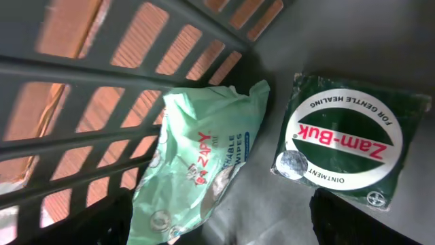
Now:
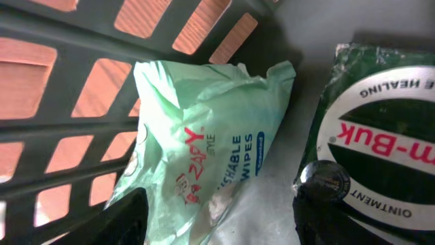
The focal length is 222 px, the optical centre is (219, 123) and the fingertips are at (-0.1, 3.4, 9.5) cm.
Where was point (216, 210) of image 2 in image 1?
[218, 189]
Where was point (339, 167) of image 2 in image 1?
[300, 154]
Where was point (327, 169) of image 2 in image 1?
[292, 156]
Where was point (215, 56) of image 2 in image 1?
[212, 79]
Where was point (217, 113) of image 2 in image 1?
[219, 121]
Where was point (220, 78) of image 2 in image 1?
[219, 97]
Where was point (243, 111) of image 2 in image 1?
[235, 118]
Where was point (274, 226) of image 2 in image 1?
[259, 201]
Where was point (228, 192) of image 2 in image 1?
[226, 175]
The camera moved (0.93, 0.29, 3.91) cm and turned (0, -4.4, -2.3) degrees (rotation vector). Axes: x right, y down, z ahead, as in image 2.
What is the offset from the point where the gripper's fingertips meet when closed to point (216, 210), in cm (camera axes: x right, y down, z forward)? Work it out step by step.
Match in image 1: (218, 189)
Lens distortion: small
Corrected for the turn = (218, 189) rotated by (0, 4.4, 2.3) degrees = (232, 189)
Shift in y = 189 − 210 = -21 px
Pixels from centre = 189 − 123 = 66 px
Depth = (focal length × move down − pixels from centre × move ahead) / shift = (222 × 0.29 − 66 × 3.91) / (-21) = (64.38 − 258.06) / (-21) = -193.68 / (-21) = 9.2 cm
Right of the camera = (x − centre x) × depth / focal length = (216 − 219) × 9.2 / 222 = -0.1 cm
Down from the camera = (y − centre y) × depth / focal length = (210 − 123) × 9.2 / 222 = 3.6 cm
From the fingertips = (right, down, depth) − fingertips = (-0.1, 3.6, 9.2) − (-0.1, 3.4, 9.5) = (0.0, 0.2, -0.3) cm
If I closed now, would that point be between the fingertips? yes
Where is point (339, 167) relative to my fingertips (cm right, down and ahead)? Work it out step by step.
Match in image 1: (300, 154)
Lens distortion: small, but the parallax is too slight for a reliable depth
Estimated depth ≈ 8.4 cm
Right of the camera = (x − centre x) × depth / focal length = (339 − 219) × 8.4 / 222 = 4.5 cm
Down from the camera = (y − centre y) × depth / focal length = (167 − 123) × 8.4 / 222 = 1.7 cm
From the fingertips = (right, down, depth) − fingertips = (4.5, 1.7, 8.4) − (-0.1, 3.4, 9.5) = (4.6, -1.7, -1.1) cm
If I closed now, would that point be between the fingertips? no
